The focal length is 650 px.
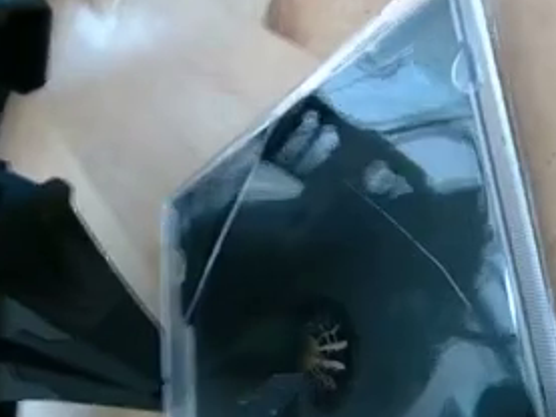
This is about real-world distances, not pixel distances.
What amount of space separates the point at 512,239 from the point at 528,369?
0.98 inches

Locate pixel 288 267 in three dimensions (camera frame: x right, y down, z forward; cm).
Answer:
(0.3, 1.5, 16.8)

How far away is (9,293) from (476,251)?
0.426 ft

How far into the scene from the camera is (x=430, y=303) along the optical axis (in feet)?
0.43

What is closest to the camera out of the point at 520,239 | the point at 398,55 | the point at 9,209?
the point at 520,239

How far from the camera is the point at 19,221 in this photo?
7.56 inches

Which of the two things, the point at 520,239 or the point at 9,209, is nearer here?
the point at 520,239

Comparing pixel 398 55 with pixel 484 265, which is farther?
pixel 398 55

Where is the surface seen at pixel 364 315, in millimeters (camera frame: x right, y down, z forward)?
(20, 24, 145)

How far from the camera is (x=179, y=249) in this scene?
0.21m

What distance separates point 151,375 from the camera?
0.19 meters

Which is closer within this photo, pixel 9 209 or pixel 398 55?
pixel 398 55

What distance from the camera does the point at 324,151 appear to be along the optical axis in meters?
0.17

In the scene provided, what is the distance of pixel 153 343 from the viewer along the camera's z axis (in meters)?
0.20

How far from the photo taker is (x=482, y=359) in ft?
0.39

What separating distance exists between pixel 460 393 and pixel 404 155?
55 mm

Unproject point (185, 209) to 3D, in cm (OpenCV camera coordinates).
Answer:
(-2.8, 0.1, 21.4)

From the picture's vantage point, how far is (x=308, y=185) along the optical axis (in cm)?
17.0

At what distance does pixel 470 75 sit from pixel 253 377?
0.09m

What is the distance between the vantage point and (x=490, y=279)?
12.0 cm

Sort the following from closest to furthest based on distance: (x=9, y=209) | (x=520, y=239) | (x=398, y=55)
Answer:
(x=520, y=239), (x=398, y=55), (x=9, y=209)

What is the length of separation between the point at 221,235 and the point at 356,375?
2.67 inches

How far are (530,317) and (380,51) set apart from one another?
77 millimetres
